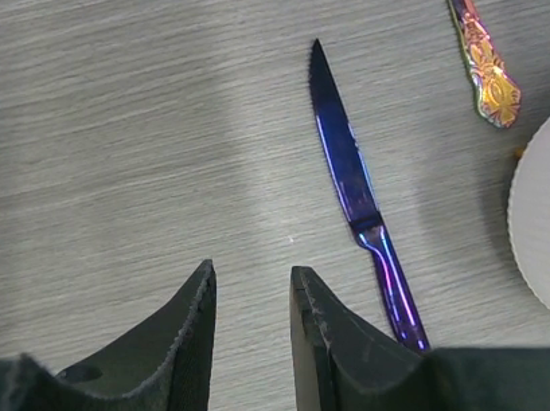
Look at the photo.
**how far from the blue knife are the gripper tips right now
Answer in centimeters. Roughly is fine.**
16 centimetres, roughly.

